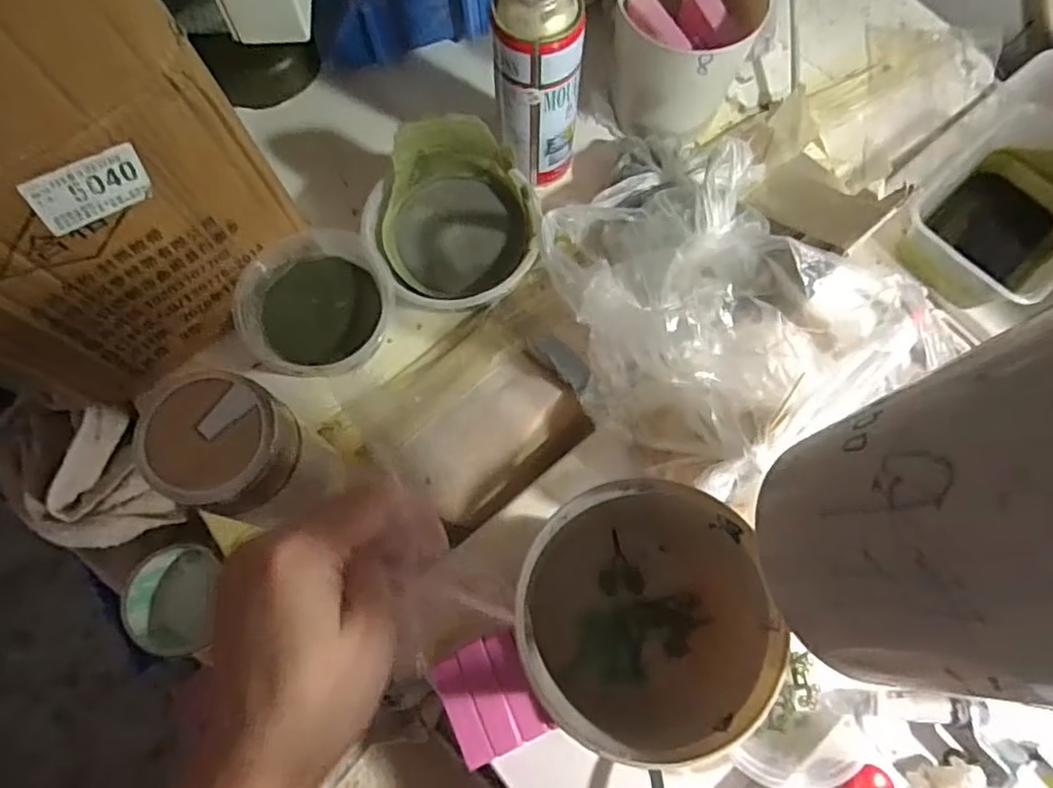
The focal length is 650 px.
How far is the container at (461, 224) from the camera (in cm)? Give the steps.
Opposite edges: (450, 114), (450, 310)
Real span ~ 15.3 cm
Apparent span = 310 - 114 = 196 px
Distance from the camera = focal length * real span / apparent span = 650 * 15.3 / 196 = 50.7 cm
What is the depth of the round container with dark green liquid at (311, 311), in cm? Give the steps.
Opposite edges: (231, 300), (390, 300)
Real span ~ 12.1 cm
Apparent span = 390 - 231 = 159 px
Distance from the camera = focal length * real span / apparent span = 650 * 12.1 / 159 = 49.5 cm
